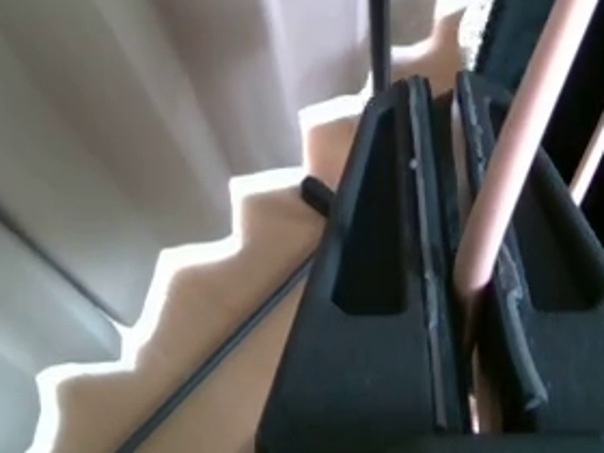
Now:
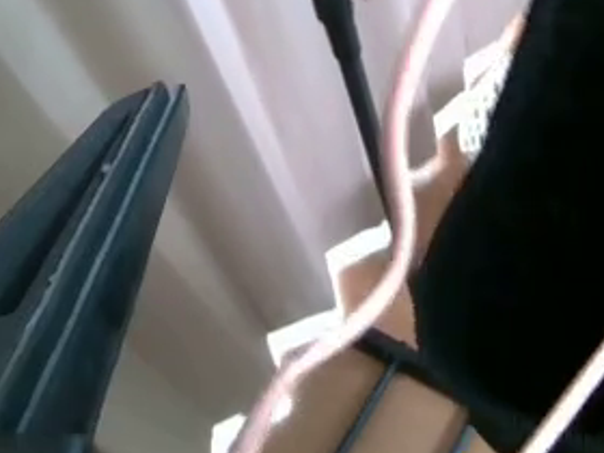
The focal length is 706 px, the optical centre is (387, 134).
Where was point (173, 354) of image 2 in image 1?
[137, 180]
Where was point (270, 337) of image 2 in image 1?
[233, 181]
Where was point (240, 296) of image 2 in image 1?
[212, 137]
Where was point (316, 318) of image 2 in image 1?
[280, 171]
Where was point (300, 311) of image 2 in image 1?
[268, 162]
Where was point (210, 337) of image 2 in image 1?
[175, 171]
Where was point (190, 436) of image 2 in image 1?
[142, 254]
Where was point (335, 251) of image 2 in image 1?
[309, 110]
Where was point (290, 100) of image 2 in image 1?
out of view
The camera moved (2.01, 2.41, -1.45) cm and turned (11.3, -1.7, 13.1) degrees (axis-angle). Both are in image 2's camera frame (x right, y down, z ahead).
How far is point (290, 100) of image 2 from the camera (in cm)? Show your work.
Match in image 1: out of view, so can't triangulate
Depth by eye ≈ 101.5 cm
